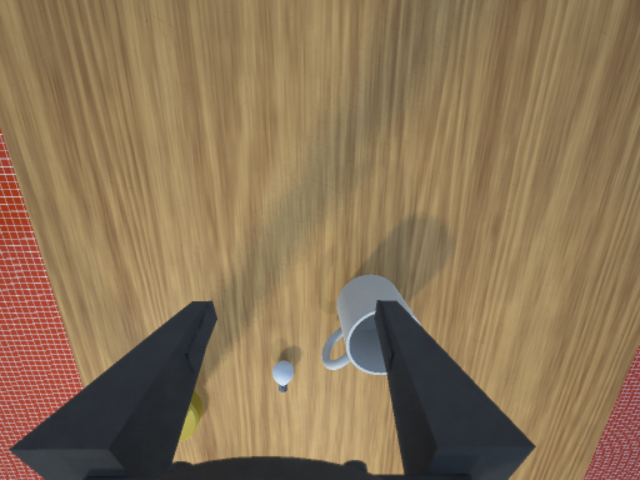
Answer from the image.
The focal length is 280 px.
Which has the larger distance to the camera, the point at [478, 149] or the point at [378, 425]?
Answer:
the point at [378, 425]
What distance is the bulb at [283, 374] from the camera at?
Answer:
approximately 35.1 cm
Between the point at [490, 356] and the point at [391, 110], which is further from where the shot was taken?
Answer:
the point at [490, 356]
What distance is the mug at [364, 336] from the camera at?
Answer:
approximately 35.0 cm
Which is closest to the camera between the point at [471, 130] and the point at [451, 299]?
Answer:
the point at [471, 130]
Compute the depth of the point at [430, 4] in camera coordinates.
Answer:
approximately 26.3 cm
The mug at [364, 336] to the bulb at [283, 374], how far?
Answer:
approximately 11.0 cm
